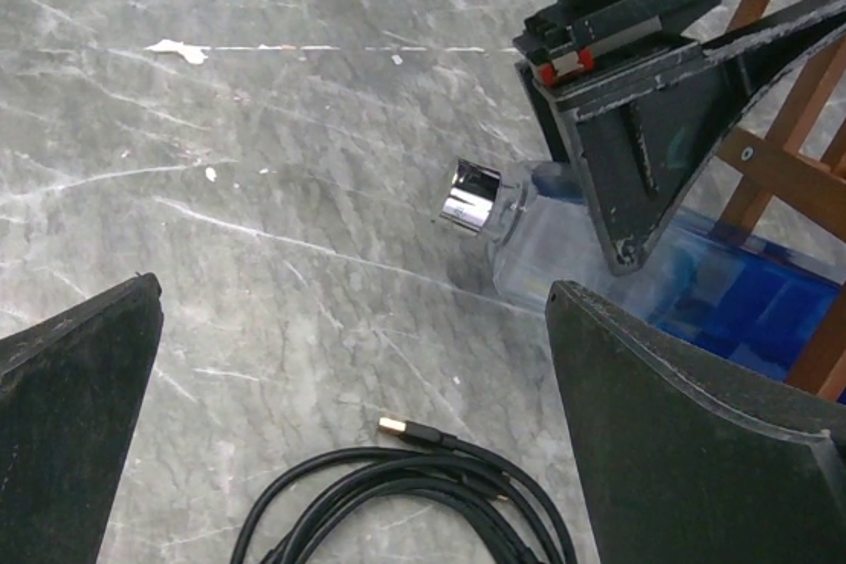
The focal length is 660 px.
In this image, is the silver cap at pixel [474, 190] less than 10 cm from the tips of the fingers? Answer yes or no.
No
